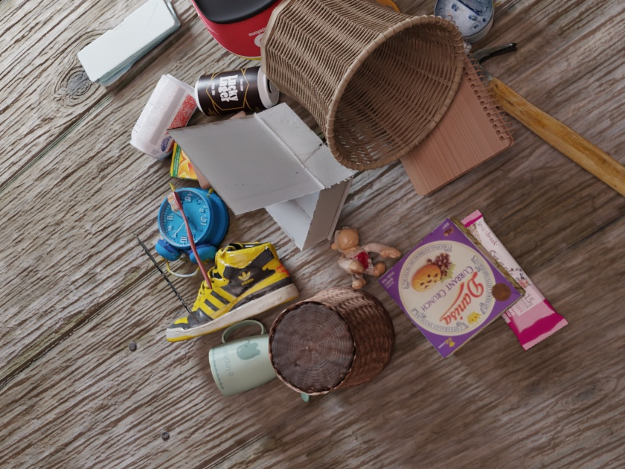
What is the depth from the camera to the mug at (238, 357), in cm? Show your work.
Opposite edges: (232, 325), (249, 389)
True span parallel to the image plane ~ 10.6 cm
Apparent span = sqrt((249 - 232)**2 + (389 - 325)**2) = 66 px
Focal length ~ 680 px
Depth = focal length * true span / apparent span = 680 * 10.6 / 66 = 109.2 cm
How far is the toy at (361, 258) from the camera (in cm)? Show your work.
Opposite edges: (346, 227), (378, 276)
True span parallel to the image plane ~ 9.0 cm
Apparent span = sqrt((378 - 346)**2 + (276 - 227)**2) = 59 px
Depth = focal length * true span / apparent span = 680 * 9.0 / 59 = 103.7 cm
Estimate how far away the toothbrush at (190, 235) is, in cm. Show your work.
Opposite edges: (170, 183), (210, 288)
True span parallel to the image plane ~ 18.0 cm
Apparent span = sqrt((210 - 170)**2 + (288 - 183)**2) = 112 px
Depth = focal length * true span / apparent span = 680 * 18.0 / 112 = 109.3 cm
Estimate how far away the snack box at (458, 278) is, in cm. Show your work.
Opposite edges: (414, 247), (484, 327)
True span parallel to the image plane ~ 15.2 cm
Apparent span = sqrt((484 - 414)**2 + (327 - 247)**2) = 106 px
Depth = focal length * true span / apparent span = 680 * 15.2 / 106 = 97.5 cm
